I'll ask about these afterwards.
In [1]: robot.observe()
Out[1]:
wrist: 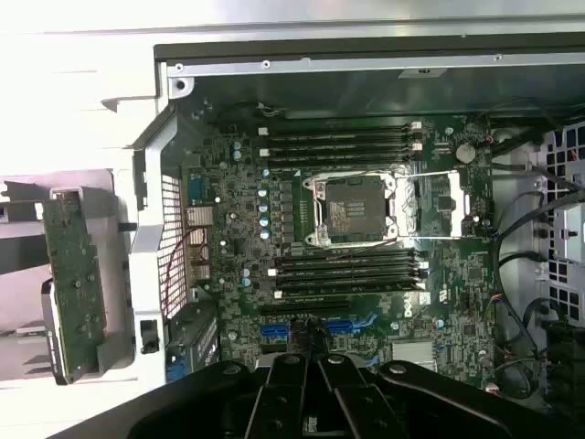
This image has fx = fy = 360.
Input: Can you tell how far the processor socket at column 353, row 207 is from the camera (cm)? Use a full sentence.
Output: Along the camera's viewing axis, the processor socket at column 353, row 207 is 35.7 centimetres out.
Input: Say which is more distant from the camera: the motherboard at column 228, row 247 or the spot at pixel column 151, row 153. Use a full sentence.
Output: Looking at the motherboard at column 228, row 247 and the spot at pixel column 151, row 153, the one further back is the motherboard at column 228, row 247.
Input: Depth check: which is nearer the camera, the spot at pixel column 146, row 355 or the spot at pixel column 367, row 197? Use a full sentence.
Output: Between the spot at pixel column 146, row 355 and the spot at pixel column 367, row 197, the one closer to the camera is the spot at pixel column 146, row 355.
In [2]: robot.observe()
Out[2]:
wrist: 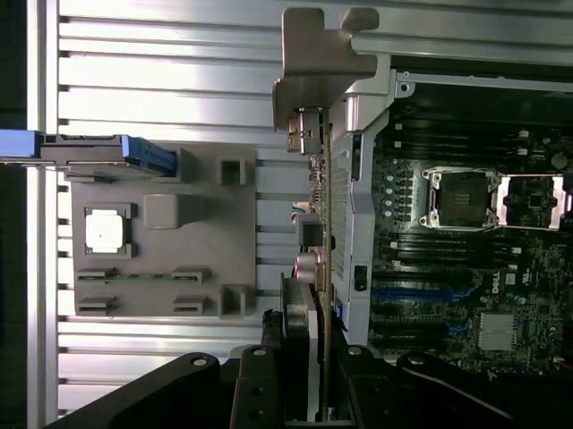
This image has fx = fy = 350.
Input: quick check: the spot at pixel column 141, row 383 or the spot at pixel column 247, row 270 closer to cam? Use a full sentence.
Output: Between the spot at pixel column 141, row 383 and the spot at pixel column 247, row 270, the one more in the foreground is the spot at pixel column 141, row 383.
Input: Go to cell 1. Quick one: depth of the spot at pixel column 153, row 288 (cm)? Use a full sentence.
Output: Looking through the camera, the spot at pixel column 153, row 288 is about 20.8 centimetres away.
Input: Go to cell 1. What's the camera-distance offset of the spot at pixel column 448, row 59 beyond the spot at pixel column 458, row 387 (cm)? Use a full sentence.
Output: The spot at pixel column 448, row 59 sits deeper in the scene than the spot at pixel column 458, row 387, by 11.6 centimetres.
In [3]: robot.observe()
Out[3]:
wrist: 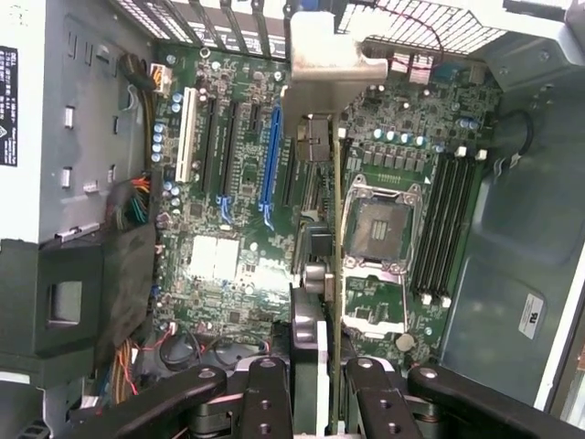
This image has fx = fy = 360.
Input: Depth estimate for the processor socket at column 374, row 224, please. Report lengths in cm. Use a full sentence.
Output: The distance between the lens and the processor socket at column 374, row 224 is 35.6 centimetres.
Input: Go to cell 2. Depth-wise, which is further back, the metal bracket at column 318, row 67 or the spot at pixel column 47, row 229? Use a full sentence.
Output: Checking the metal bracket at column 318, row 67 against the spot at pixel column 47, row 229, the farther from the camera turns out to be the spot at pixel column 47, row 229.
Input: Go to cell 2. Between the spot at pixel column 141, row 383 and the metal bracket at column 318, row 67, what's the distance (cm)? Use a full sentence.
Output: distance from the spot at pixel column 141, row 383 to the metal bracket at column 318, row 67 is roughly 9.9 centimetres
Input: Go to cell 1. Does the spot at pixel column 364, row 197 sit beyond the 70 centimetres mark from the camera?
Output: No
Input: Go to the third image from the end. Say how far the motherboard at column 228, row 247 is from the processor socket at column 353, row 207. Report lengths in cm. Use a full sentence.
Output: A string stretched from the motherboard at column 228, row 247 to the processor socket at column 353, row 207 would measure 12.9 centimetres.
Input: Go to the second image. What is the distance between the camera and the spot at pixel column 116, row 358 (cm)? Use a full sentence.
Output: The camera is separated from the spot at pixel column 116, row 358 by 43.4 centimetres.
